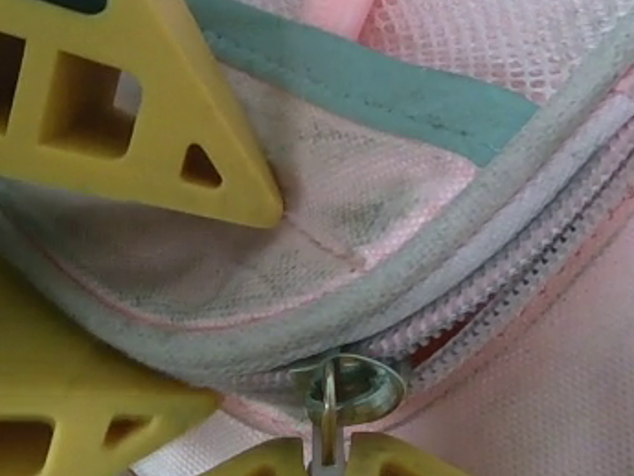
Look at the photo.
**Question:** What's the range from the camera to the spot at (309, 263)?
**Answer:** ~88 mm

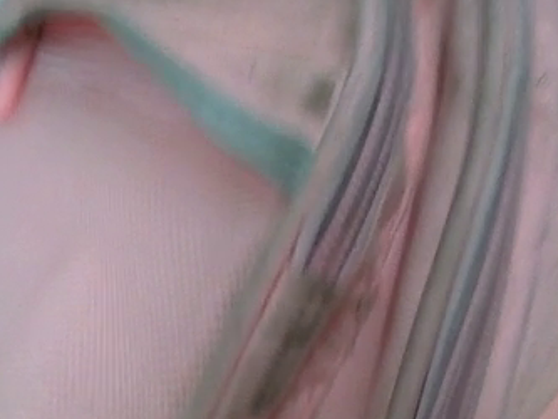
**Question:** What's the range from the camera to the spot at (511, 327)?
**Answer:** ~107 mm

